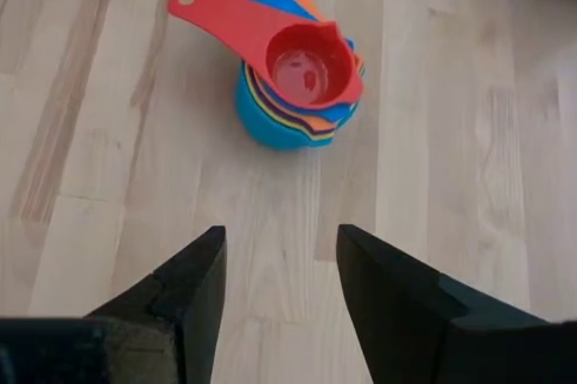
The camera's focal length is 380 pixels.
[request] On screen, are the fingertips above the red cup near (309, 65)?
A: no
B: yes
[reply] A
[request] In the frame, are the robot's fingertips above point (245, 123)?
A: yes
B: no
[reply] B
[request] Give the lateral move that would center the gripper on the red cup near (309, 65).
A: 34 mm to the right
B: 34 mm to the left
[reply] A
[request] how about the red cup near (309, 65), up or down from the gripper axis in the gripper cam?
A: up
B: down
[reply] A
